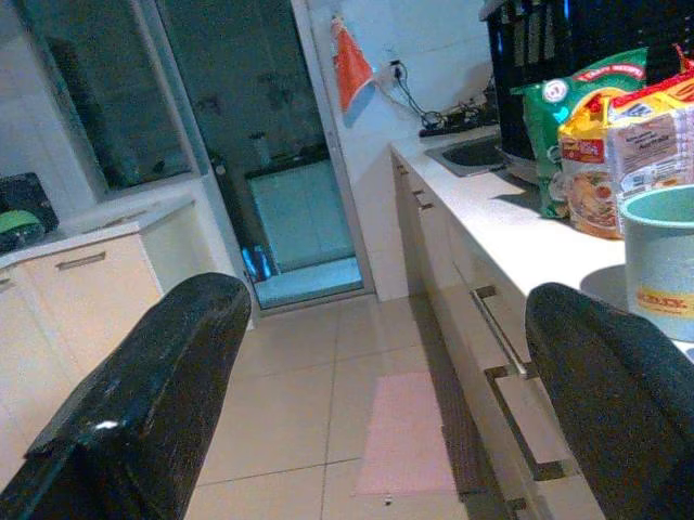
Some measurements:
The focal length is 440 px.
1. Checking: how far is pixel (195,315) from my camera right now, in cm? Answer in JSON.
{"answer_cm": 7.6}
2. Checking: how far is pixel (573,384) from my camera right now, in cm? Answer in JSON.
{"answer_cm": 8.2}
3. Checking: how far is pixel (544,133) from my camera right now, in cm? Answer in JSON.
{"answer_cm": 48.8}
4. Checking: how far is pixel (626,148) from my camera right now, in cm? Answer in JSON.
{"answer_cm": 39.3}
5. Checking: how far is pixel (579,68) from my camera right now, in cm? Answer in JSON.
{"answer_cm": 53.1}
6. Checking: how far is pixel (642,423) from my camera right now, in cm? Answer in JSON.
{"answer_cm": 6.3}
